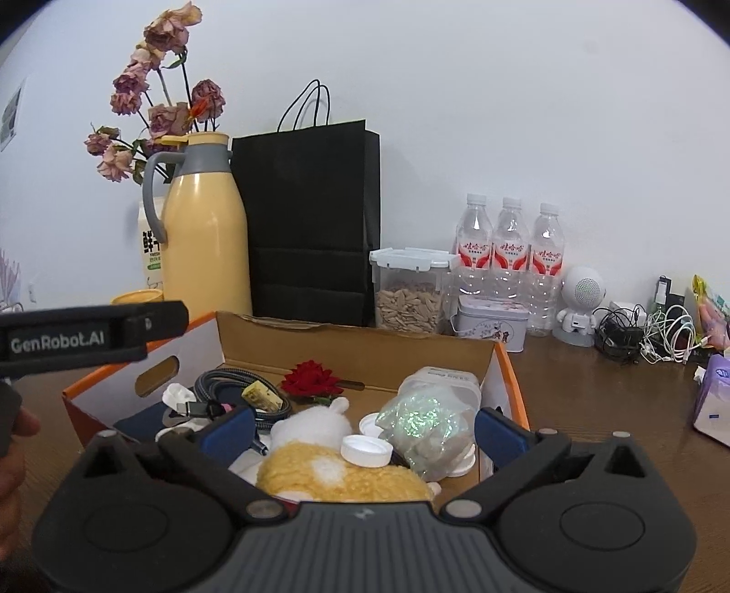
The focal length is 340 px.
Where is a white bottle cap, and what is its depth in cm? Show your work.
Pixel: (366, 451)
Edges: (341, 446), (391, 457)
Size in pixels = √((391 - 341)² + (457 - 446)²) = 51 px
Physical size ≈ 2.9 cm
Depth = focal length · physical size / size in pixels = 340 · 2.9 / 51 = 19.3 cm
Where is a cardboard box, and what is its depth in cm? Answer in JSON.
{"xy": [376, 359], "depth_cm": 35.0}
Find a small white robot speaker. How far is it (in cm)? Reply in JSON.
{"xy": [584, 291], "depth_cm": 47.1}
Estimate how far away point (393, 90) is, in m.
0.492
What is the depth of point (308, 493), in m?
0.154
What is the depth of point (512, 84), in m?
0.437
